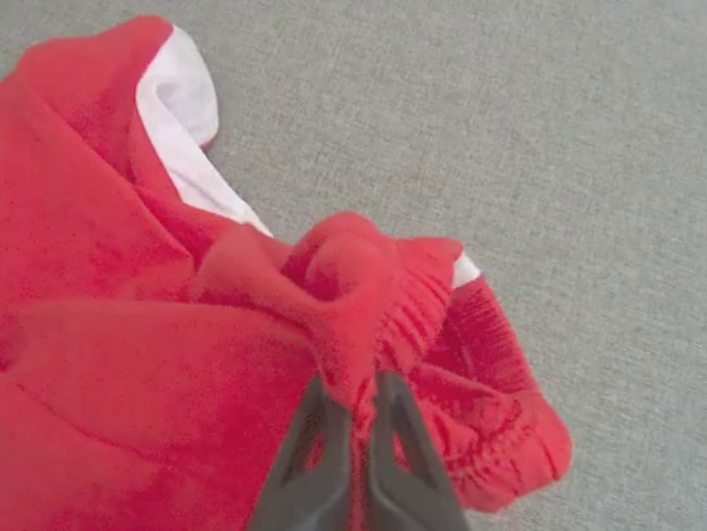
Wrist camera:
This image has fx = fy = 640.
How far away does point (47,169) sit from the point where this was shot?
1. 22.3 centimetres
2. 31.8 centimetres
1
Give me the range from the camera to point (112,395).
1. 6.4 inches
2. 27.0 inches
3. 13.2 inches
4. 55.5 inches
1
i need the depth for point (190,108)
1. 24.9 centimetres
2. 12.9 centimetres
1
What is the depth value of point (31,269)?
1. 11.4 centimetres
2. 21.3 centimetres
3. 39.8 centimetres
2
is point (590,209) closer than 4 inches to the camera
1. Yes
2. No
2
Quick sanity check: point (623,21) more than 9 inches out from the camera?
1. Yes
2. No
1
